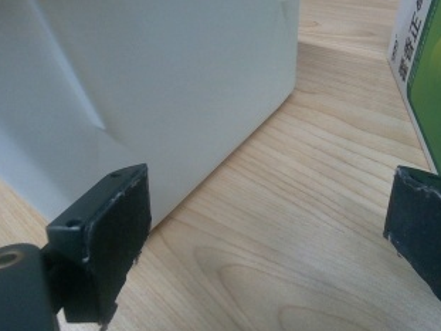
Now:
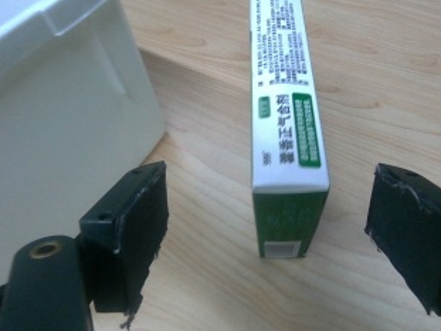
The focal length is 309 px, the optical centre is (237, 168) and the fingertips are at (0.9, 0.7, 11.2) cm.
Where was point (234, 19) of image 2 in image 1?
[347, 6]
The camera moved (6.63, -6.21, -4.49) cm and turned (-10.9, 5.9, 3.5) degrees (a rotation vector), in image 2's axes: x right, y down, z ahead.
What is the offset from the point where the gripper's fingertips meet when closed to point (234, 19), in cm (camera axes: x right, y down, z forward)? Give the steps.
Match in image 1: (347, 6)
Lens distortion: small
Without the rotation = (347, 6) rotated by (10.9, -5.9, -3.5) degrees = (311, -78)
Disparity in y = -78 - 19 = -97 px
Pixels from centre = -78 - 168 = -246 px
Depth = (focal length * move down - pixels from centre * move ahead) / disparity = (309 * (-6.21) - (-246) * (-4.49)) / (-97) = (-1918.89 - 1104.54) / (-97) = -3023.43 / (-97) = 31.2 cm
Right of the camera = (x - centre x) * depth / focal length = (234 - 237) * 31.2 / 309 = -0.3 cm
Down from the camera = (y - centre y) * depth / focal length = (19 - 168) * 31.2 / 309 = -15.0 cm
From the fingertips = (right, down, depth) - fingertips = (-0.3, -15.0, 31.2) - (0.9, 0.7, 11.2) = (-1.2, -15.7, 20.0) cm
Would closing now pinch that exact spot? no
